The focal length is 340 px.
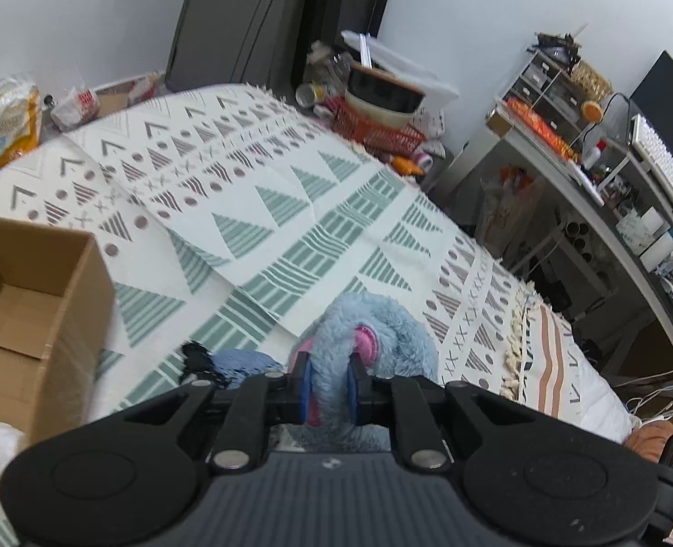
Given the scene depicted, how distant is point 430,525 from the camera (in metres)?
0.04

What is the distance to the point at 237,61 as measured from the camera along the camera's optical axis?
45.34 inches

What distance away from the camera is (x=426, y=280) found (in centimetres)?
46.0

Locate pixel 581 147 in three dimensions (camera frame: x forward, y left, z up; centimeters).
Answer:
(66.0, -63.9, 33.1)

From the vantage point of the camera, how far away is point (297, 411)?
96 millimetres

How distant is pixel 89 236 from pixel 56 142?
32.3cm

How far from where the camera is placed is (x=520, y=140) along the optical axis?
1.611 feet

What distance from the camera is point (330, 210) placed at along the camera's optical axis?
0.48m

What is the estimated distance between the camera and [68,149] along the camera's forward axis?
13.59 inches

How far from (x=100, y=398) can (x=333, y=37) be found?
30.75 inches

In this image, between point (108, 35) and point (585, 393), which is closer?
point (585, 393)

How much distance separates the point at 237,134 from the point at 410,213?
0.32 m

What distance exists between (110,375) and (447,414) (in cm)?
27.2

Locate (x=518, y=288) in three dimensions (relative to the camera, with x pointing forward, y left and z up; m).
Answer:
(0.570, -0.343, -0.028)

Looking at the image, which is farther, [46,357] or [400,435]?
[46,357]

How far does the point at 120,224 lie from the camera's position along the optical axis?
0.32 metres

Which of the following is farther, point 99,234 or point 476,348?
point 476,348
